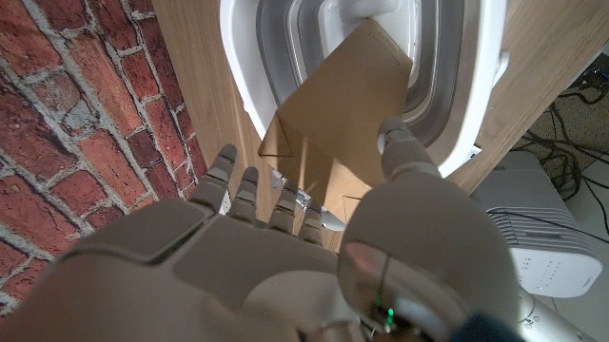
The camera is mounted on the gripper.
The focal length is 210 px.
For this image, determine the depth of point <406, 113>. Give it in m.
0.297 m.

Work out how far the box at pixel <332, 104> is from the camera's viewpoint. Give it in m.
Roughly 0.166 m from the viewpoint.

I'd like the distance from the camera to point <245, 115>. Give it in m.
About 0.527 m from the camera.

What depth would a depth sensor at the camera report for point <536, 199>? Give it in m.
Around 0.913 m.

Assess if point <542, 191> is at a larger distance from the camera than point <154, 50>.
Yes

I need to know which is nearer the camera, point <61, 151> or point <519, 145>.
Point <61, 151>.

